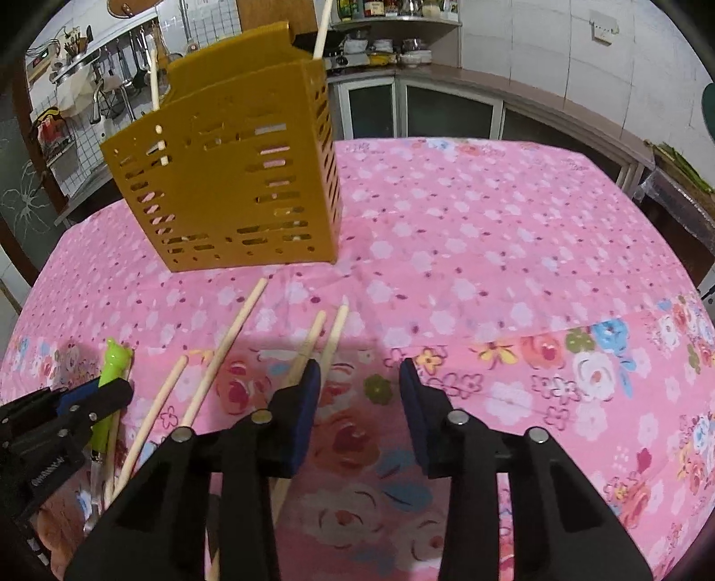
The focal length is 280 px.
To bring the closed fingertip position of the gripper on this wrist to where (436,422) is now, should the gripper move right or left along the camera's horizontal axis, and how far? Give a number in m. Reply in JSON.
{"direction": "right", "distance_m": 0.023}

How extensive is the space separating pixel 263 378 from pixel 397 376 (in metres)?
0.071

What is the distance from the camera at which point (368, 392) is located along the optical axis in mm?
130

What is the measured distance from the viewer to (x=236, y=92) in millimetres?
98

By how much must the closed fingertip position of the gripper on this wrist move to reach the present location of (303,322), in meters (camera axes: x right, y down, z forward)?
(-0.034, -0.020, 0.030)

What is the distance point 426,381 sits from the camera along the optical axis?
0.131m

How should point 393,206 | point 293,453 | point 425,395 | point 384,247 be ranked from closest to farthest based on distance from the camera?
point 293,453 → point 425,395 → point 384,247 → point 393,206

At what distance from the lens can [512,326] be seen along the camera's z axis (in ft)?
0.473

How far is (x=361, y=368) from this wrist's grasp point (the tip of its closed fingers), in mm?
10

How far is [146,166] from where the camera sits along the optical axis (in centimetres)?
12.2

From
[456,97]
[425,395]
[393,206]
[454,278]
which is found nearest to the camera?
[425,395]

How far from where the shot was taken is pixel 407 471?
0.104m

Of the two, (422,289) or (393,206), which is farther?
(393,206)

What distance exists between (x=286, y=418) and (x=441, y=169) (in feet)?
0.907

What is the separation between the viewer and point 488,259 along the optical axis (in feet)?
0.582

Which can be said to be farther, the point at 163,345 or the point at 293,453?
the point at 163,345

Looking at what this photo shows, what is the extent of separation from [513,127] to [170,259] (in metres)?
1.046

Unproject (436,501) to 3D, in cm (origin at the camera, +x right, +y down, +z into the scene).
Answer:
(3.5, 9.3, 9.4)

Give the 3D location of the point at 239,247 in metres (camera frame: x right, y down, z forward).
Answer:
(-0.084, -0.033, 0.180)

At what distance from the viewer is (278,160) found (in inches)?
5.18

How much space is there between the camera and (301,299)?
0.170 meters

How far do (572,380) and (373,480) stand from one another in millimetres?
122

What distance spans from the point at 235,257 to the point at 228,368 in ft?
0.276

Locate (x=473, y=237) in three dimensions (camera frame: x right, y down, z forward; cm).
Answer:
(8.7, -4.3, 19.3)

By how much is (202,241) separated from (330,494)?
180mm

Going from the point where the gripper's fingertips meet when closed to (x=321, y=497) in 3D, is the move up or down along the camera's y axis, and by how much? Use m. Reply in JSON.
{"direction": "down", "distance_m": 0.056}

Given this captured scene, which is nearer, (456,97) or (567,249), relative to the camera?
(567,249)
